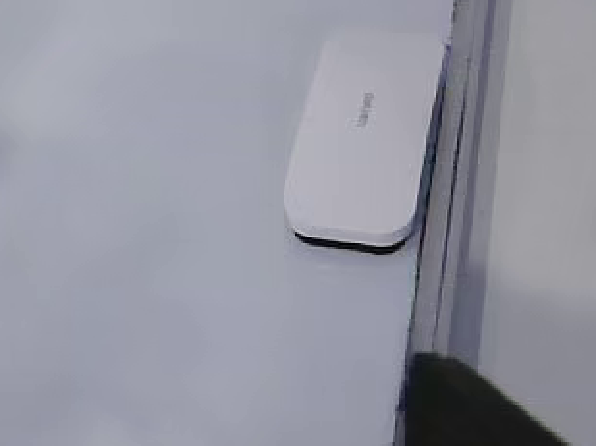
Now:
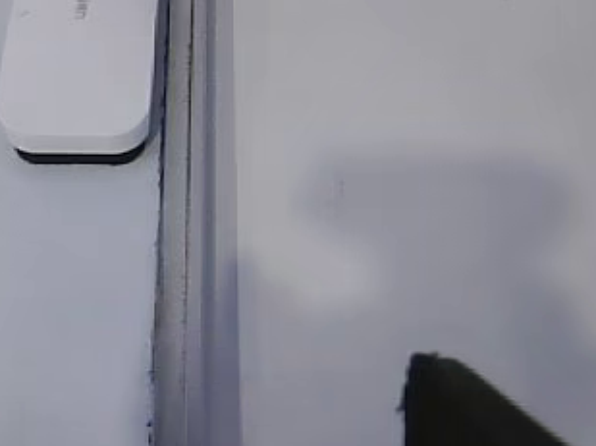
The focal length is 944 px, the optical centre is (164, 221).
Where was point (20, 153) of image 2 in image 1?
[298, 236]
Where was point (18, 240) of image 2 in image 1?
[289, 311]
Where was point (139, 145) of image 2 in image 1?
[401, 241]
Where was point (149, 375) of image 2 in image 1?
[390, 445]
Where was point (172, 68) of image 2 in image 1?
[437, 171]
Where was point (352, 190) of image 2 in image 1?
[594, 303]
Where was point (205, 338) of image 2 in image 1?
hidden
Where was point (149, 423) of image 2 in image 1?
out of view
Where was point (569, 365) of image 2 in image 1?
out of view
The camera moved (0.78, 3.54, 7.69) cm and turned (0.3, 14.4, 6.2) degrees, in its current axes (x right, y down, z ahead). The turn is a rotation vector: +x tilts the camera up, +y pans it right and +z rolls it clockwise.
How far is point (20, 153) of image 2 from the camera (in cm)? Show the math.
In image 1: (298, 236)
Lens distortion: small
Corrected for the turn = (298, 236) rotated by (-0.3, -14.4, -6.2) degrees = (61, 239)
Shift in y = 239 - 153 = 86 px
Pixels from centre = 239 - 221 = 18 px
Depth = (focal length * move down - pixels from centre * move ahead) / shift = (944 * 3.54 - 18 * 7.69) / 86 = (3341.76 - 138.42) / 86 = 3203.34 / 86 = 37.2 cm
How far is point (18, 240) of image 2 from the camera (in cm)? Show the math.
In image 1: (289, 311)
Lens distortion: small
Corrected for the turn = (289, 311) rotated by (-0.3, -14.4, -6.2) degrees = (60, 315)
Shift in y = 315 - 240 = 75 px
Pixels from centre = 315 - 221 = 94 px
Depth = (focal length * move down - pixels from centre * move ahead) / shift = (944 * 3.54 - 94 * 7.69) / 75 = (3341.76 - 722.86) / 75 = 2618.9 / 75 = 34.9 cm
